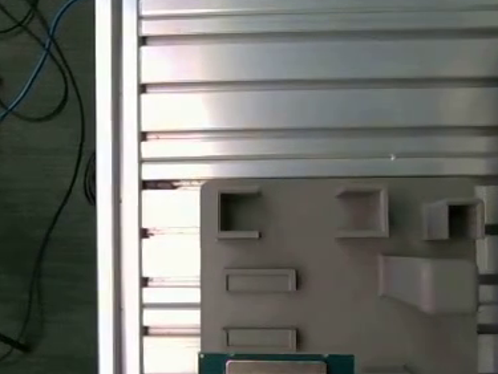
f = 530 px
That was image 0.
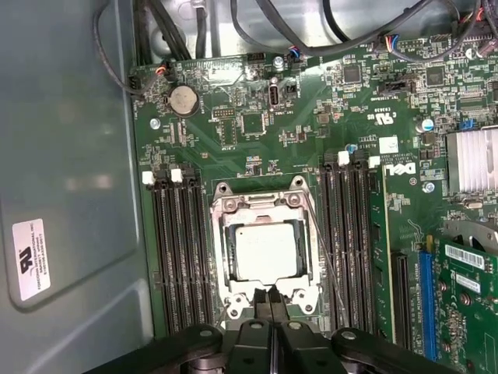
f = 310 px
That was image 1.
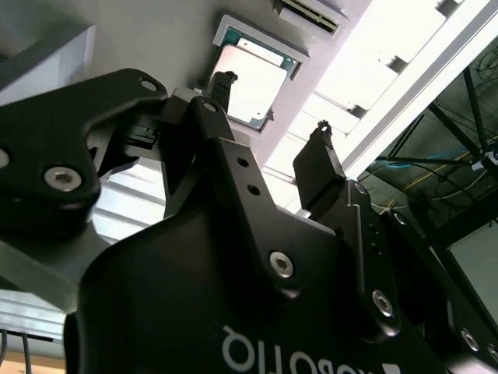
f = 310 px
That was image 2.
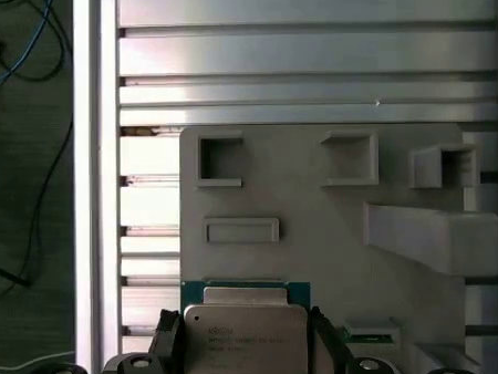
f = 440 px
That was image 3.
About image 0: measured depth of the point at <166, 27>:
448 mm
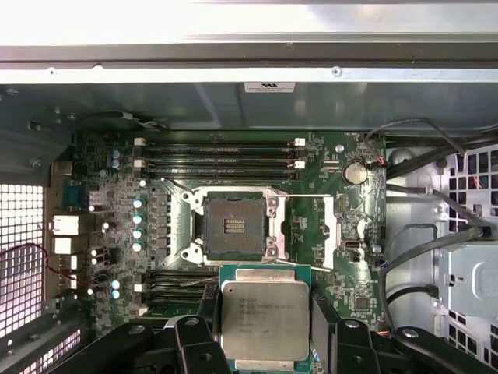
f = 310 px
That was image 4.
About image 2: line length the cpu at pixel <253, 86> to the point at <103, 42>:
97 mm
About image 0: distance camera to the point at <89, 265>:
1269 mm
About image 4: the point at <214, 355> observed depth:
80 mm
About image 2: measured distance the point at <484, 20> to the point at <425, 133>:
1152 mm
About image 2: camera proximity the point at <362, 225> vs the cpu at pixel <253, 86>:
the point at <362, 225>
